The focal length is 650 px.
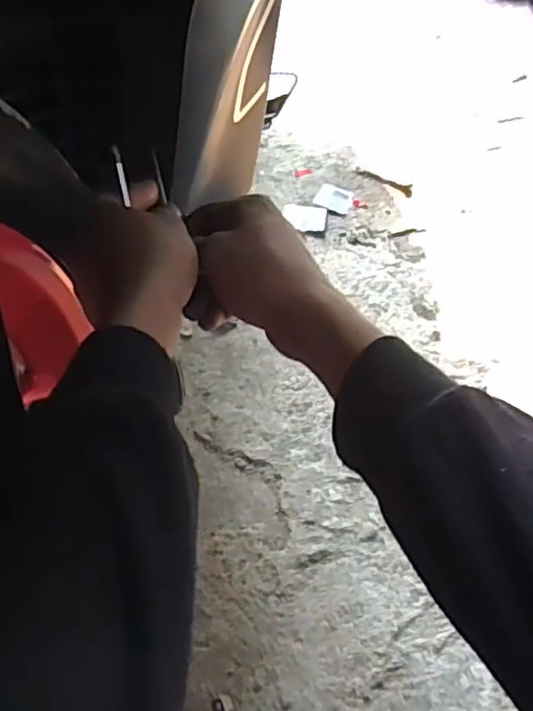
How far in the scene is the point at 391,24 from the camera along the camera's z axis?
1212mm

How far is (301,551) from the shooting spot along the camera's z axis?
2.023ft

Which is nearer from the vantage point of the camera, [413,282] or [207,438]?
[207,438]

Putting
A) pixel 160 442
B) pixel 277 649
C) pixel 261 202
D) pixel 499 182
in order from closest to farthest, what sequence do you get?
pixel 160 442, pixel 261 202, pixel 277 649, pixel 499 182

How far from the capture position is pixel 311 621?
1.914 feet

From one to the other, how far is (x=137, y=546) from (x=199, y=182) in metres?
0.344

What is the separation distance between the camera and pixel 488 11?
1.227m

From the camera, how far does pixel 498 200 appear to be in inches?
36.32

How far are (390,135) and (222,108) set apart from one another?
23.59 inches

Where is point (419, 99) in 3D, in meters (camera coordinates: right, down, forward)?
(0.246, -0.413, 1.057)

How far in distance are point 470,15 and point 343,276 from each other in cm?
71.0

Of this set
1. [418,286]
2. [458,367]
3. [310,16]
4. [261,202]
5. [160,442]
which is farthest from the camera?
[310,16]

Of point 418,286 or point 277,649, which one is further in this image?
point 418,286

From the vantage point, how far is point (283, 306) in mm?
342

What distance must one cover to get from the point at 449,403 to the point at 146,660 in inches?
6.05

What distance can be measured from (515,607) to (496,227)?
764 millimetres

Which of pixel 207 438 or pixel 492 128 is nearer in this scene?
pixel 207 438

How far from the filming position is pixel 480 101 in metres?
1.057

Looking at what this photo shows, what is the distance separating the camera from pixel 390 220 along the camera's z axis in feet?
2.949

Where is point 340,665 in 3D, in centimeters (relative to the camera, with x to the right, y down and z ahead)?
(6.4, 27.0, 56.4)

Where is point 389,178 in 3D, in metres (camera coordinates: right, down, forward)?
(0.174, -0.252, 0.932)

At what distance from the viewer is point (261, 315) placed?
0.352m

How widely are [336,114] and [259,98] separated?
0.576 meters
